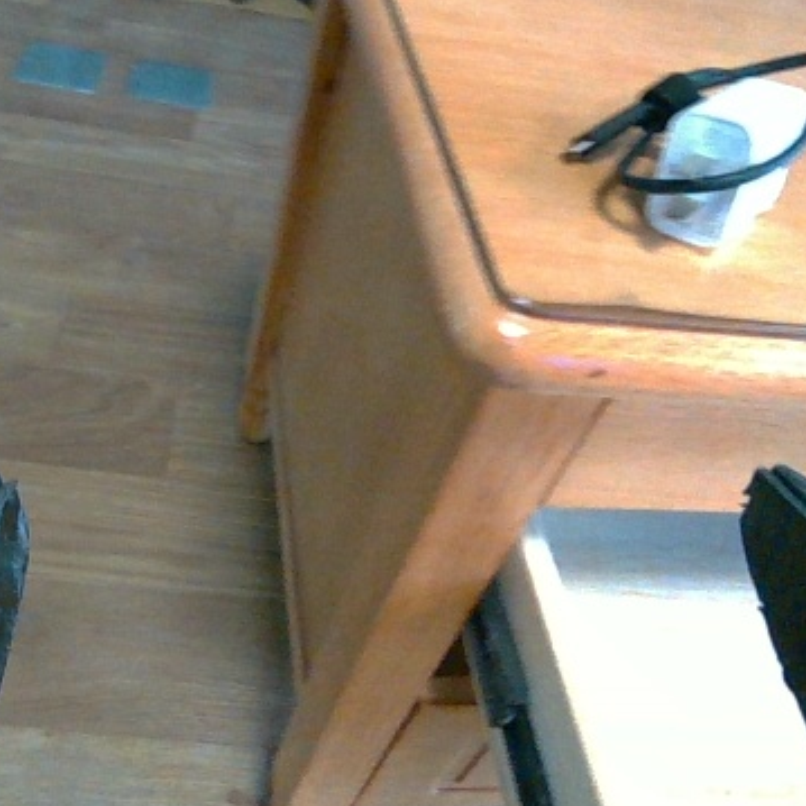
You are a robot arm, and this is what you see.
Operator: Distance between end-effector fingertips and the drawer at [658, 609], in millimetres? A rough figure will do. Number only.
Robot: 380
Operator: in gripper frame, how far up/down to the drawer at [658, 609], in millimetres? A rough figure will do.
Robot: 260 down
